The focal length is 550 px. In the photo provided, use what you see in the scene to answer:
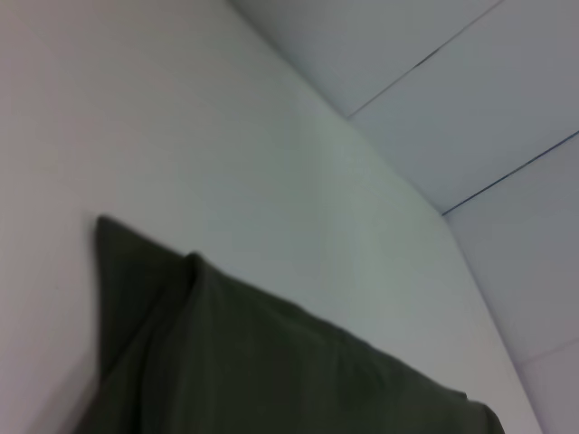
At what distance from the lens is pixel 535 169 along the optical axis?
1122 millimetres

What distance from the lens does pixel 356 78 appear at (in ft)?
3.080

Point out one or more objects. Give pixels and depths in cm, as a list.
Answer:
- shirt (270, 363): 38.7 cm

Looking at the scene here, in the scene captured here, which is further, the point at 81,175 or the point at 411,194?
the point at 411,194

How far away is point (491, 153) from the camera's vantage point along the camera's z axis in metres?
1.084

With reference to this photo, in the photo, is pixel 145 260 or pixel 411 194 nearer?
pixel 145 260

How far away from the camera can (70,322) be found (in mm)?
274

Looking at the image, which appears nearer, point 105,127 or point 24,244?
point 24,244

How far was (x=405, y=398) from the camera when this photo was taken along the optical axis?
53.2 cm

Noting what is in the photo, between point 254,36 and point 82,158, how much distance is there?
1.798ft

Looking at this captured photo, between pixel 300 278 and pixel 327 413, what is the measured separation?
128 millimetres

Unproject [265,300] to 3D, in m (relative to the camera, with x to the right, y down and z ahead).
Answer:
(-0.014, 0.063, 0.429)

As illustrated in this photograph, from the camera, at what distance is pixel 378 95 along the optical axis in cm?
96.7

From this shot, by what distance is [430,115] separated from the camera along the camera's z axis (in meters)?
1.008

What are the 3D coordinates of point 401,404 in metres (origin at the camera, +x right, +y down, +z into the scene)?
(0.109, 0.172, 0.516)

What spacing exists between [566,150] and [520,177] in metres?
0.097

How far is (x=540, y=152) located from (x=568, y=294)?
0.291 m

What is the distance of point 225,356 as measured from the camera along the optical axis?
13.84 inches
